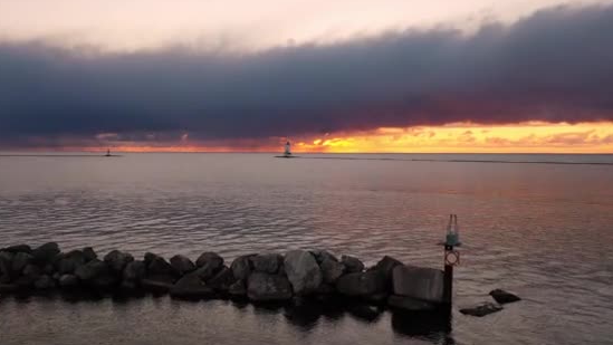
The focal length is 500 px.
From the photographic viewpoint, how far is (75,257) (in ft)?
100

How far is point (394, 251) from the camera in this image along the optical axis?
40012mm

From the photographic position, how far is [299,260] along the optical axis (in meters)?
28.0

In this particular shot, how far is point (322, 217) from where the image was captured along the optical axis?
61.8 metres

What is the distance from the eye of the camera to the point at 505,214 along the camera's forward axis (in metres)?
66.0

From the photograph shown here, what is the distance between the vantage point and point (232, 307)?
26.4 metres

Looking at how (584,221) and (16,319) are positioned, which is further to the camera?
(584,221)

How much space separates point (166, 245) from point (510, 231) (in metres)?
34.0

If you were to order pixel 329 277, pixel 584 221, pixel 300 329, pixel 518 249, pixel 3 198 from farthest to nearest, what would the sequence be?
pixel 3 198 → pixel 584 221 → pixel 518 249 → pixel 329 277 → pixel 300 329

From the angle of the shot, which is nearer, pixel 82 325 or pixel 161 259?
pixel 82 325

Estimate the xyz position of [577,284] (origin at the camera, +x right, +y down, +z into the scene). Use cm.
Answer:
(1676, 691, 3083)

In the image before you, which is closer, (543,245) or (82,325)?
(82,325)

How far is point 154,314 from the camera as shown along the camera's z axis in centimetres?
2537

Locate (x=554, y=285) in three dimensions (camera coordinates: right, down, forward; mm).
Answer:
(15197, 6921, 30618)

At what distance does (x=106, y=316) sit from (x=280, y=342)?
9249mm

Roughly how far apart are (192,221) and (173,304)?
2973 centimetres

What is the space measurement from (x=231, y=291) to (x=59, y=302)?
906cm

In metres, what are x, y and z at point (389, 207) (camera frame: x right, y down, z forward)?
(12.42, 5.22, 75.27)

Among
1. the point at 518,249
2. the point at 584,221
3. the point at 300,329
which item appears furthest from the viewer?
the point at 584,221

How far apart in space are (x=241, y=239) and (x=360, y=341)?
940 inches

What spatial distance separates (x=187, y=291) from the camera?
2801cm

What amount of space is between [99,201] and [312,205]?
107 ft

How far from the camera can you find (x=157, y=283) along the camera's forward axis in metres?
29.2
